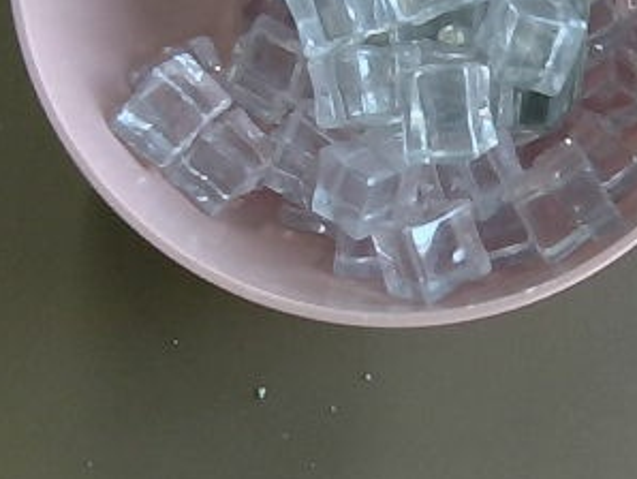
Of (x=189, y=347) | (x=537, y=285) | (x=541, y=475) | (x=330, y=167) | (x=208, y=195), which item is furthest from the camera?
(x=189, y=347)

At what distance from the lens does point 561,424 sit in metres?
0.33

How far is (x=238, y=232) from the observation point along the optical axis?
0.30 m

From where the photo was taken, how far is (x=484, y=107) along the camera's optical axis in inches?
10.19

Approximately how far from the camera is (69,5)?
28.5cm

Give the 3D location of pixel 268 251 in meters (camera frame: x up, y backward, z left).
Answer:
(-0.004, -0.299, 0.015)

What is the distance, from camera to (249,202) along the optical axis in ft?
1.01

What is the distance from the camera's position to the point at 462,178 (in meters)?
0.27

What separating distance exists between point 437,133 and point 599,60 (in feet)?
0.22

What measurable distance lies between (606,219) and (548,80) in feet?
0.13

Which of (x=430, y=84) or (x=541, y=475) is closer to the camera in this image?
(x=430, y=84)

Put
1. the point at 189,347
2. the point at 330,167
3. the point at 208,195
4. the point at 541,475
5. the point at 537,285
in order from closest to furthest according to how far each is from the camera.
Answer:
the point at 537,285, the point at 330,167, the point at 208,195, the point at 541,475, the point at 189,347

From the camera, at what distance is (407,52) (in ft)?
0.87

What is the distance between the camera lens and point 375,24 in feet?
0.87

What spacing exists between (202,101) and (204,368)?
0.342ft

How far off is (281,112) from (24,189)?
0.381 feet

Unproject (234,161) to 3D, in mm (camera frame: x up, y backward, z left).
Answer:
(23, -296, 24)

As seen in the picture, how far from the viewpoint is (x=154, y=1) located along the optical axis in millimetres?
320

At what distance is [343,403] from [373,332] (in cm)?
2.7

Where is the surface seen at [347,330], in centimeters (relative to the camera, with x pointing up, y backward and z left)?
(-3.2, -34.6, -1.0)

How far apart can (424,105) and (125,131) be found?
3.38 inches

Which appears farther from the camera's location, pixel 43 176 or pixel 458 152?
pixel 43 176

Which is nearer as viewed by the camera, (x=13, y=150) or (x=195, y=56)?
(x=195, y=56)
